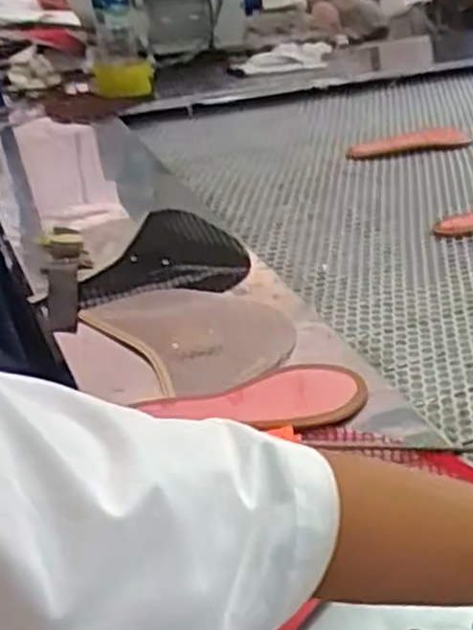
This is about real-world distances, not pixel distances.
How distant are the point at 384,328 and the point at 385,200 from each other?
0.361m

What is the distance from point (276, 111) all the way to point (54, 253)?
70.3 cm

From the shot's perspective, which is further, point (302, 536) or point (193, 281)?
point (193, 281)

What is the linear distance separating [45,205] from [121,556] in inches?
59.34

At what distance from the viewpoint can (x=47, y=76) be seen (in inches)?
63.21

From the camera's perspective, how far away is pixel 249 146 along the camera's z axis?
141.6 cm

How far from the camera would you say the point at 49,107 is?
1481mm

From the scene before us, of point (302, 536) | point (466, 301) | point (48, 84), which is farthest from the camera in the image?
point (48, 84)

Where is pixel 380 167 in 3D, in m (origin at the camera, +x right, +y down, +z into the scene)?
(0.224, -0.216, 1.234)

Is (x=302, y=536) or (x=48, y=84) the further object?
(x=48, y=84)

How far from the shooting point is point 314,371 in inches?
26.74

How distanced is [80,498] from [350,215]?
0.876 meters

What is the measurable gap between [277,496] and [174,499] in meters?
0.070

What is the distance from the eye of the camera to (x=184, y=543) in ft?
0.898

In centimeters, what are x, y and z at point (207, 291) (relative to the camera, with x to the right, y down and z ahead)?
(-2.8, -1.9, 84.6)

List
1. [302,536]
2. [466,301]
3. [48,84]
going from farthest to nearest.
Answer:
[48,84]
[466,301]
[302,536]

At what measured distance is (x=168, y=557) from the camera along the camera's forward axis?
0.267 meters

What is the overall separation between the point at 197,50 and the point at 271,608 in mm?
1491

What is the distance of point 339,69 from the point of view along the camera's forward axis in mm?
1673

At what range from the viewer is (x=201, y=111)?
1.546 metres

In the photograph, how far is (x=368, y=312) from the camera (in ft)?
2.775

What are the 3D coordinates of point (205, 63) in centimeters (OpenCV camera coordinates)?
(-4.9, -46.6, 166.5)
